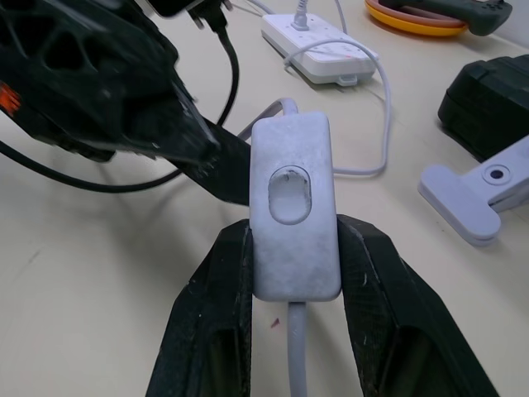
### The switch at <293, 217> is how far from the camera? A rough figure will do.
Roughly 9 centimetres from the viewpoint.

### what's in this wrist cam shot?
Black gripper fingers are around a white inline cord switch above a pale surface, with a dark robotic-looking part at the left and a white power strip, cables and other items behind.

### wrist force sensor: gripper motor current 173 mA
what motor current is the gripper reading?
The gripper motor current reads 173 mA.

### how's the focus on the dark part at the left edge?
Somewhat blurry

